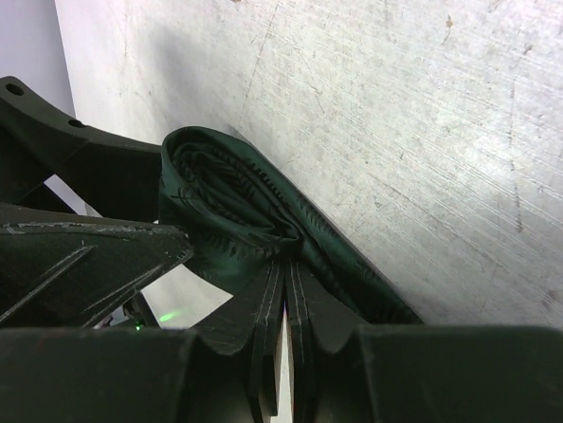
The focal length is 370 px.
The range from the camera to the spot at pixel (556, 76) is 69 millimeters.
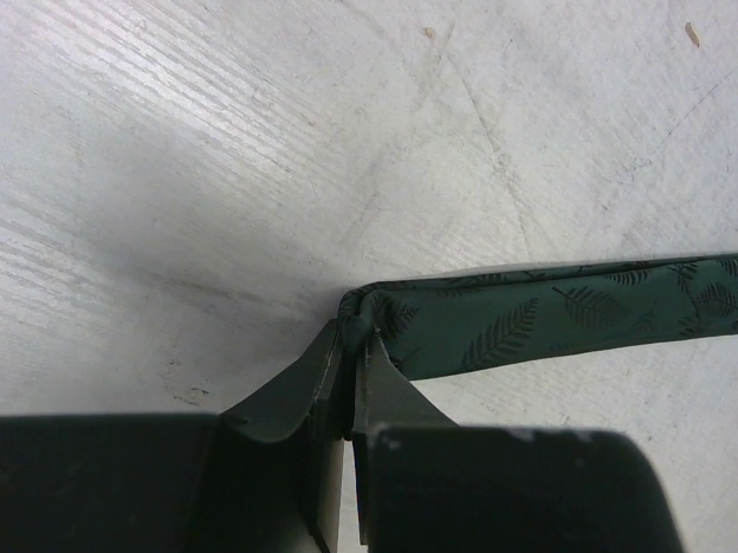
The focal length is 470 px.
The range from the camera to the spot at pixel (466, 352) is 176 millimeters.
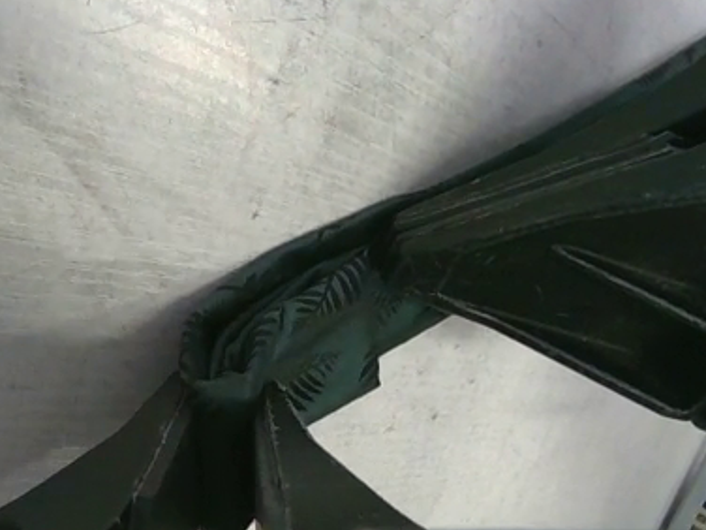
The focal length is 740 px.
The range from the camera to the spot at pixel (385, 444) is 226 millimeters.
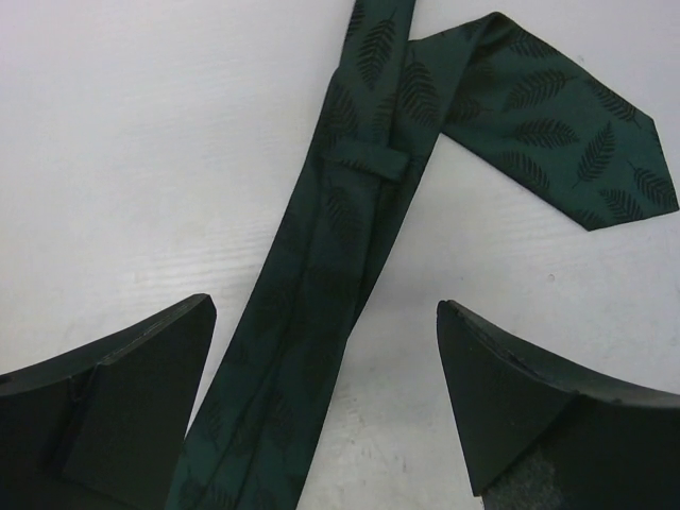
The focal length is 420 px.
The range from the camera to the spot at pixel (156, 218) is 229 millimeters.
